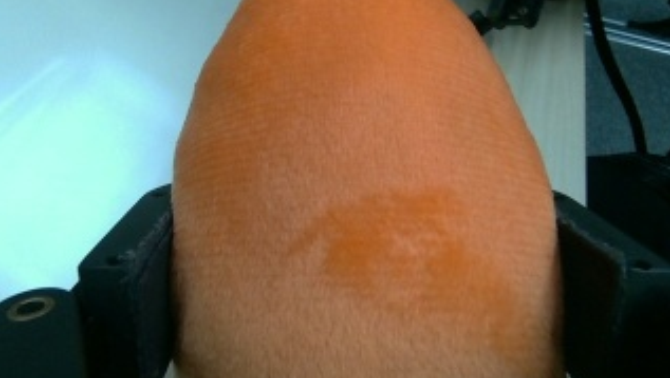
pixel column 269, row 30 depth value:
7 cm
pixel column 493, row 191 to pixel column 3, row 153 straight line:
35 cm
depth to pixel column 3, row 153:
31 cm
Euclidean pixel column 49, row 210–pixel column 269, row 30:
29 cm
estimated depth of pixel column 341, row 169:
6 cm
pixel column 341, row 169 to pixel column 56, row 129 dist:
33 cm
